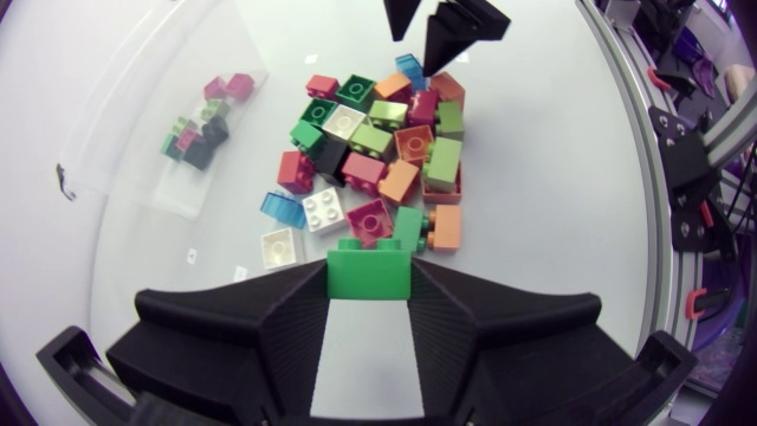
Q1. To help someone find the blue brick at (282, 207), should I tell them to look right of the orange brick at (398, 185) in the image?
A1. No.

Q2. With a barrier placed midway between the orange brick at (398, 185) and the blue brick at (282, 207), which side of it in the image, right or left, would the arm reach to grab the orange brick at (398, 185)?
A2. Right.

